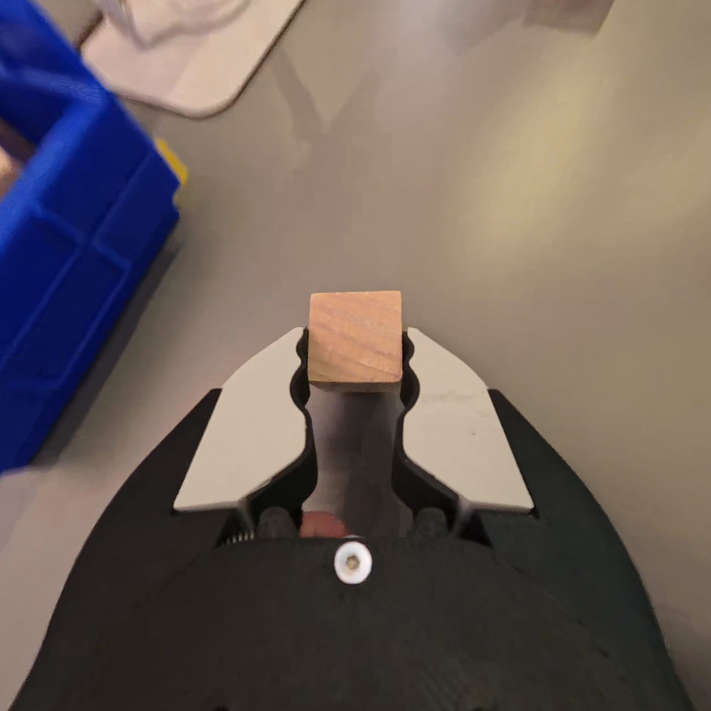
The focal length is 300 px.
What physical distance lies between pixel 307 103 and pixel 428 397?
249mm

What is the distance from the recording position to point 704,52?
190 mm

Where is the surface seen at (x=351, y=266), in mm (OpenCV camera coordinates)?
(-2, -55, 186)

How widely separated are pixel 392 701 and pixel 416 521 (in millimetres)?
25

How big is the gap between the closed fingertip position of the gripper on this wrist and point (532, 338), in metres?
0.098

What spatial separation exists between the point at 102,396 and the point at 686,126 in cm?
39.2

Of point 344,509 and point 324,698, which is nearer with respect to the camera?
point 324,698

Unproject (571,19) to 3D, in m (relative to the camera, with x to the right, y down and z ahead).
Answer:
(0.152, -0.237, 0.210)

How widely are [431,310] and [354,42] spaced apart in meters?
0.229

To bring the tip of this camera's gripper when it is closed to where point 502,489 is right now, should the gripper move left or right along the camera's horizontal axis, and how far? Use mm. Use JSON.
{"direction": "right", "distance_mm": 32}

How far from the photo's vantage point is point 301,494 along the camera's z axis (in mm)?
73

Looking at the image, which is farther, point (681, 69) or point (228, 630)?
point (681, 69)

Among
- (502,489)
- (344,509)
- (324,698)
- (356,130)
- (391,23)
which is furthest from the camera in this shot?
(391,23)

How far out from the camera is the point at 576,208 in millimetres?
176

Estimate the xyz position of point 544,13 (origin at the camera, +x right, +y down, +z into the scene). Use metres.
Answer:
(0.136, -0.247, 0.215)

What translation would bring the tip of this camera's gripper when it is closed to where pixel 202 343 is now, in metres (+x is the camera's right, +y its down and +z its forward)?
(-0.095, 0.003, 0.043)

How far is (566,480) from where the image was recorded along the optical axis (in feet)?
0.217

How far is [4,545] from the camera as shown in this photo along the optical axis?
0.169m

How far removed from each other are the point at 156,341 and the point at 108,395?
0.140ft

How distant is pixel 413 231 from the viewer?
18.7 cm

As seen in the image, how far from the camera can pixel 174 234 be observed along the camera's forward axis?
20.9cm

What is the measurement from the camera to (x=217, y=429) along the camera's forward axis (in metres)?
0.078

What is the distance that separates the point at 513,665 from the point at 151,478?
0.072 meters

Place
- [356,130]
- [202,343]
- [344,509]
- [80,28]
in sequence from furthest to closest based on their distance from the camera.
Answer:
[80,28] → [356,130] → [202,343] → [344,509]

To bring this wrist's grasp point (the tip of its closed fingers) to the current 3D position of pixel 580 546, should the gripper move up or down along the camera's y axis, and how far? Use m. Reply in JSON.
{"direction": "down", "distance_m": 0.045}

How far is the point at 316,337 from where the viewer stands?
123 millimetres

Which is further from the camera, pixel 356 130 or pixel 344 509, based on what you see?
pixel 356 130
